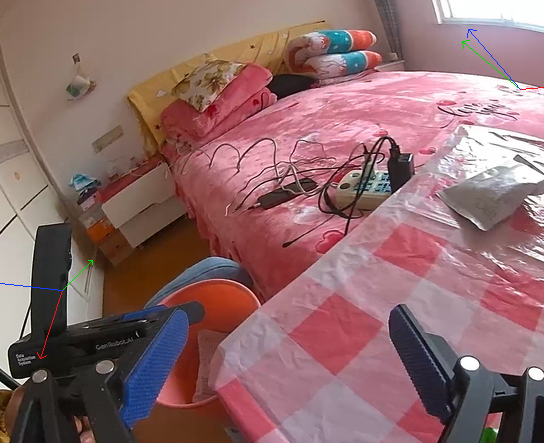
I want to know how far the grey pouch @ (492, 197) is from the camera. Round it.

20 cm.

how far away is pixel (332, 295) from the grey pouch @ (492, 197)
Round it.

19 cm.

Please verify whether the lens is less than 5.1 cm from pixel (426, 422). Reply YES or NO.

NO.

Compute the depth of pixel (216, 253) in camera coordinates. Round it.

97 cm.

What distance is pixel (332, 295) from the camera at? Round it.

22 cm.

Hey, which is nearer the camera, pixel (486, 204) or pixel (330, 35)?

Pixel (486, 204).

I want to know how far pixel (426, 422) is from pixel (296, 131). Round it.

104 cm.

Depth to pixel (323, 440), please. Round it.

13 cm.

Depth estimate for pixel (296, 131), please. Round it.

103 cm.

